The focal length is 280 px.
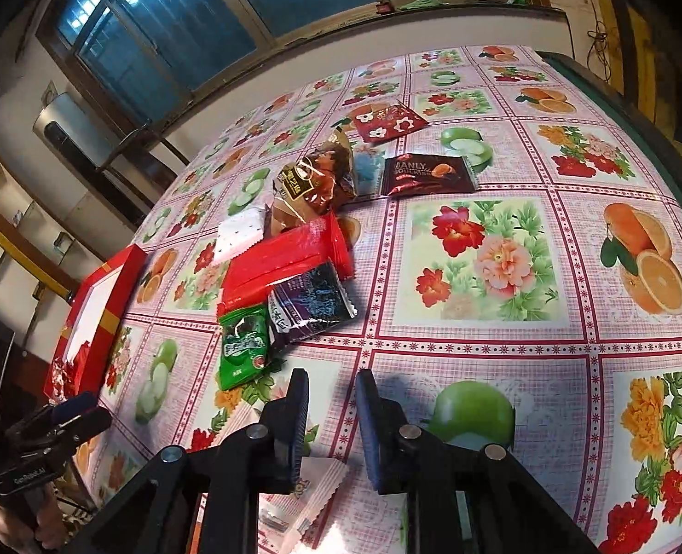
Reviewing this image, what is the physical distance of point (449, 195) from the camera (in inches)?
7.47

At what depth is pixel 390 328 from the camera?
151mm

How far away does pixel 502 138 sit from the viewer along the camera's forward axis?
0.683 feet

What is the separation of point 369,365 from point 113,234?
7.912 ft

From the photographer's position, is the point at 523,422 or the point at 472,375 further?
the point at 472,375

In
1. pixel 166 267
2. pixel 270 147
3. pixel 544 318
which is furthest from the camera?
pixel 270 147

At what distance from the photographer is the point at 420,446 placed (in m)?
0.067

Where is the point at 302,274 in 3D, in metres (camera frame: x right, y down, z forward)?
(-0.024, -0.001, 0.177)

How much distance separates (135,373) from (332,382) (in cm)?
22.4

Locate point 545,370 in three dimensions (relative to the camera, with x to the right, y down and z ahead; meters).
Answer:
(0.097, 0.041, 0.102)

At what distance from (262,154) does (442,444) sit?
1.409 feet

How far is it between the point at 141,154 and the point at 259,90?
2.357 ft

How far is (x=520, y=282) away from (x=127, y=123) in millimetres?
2434

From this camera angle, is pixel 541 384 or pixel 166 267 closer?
pixel 541 384

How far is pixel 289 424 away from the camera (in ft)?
0.251

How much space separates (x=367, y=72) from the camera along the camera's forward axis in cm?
46.4

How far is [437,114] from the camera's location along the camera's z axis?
27.0 cm

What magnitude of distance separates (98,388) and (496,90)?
63.6cm

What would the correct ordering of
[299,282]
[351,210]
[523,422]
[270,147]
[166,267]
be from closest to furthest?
[523,422]
[299,282]
[351,210]
[166,267]
[270,147]

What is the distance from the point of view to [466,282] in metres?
0.148

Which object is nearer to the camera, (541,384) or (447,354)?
(541,384)

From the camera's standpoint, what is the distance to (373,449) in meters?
0.071

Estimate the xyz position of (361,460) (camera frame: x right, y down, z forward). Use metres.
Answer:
(0.010, 0.086, 0.112)
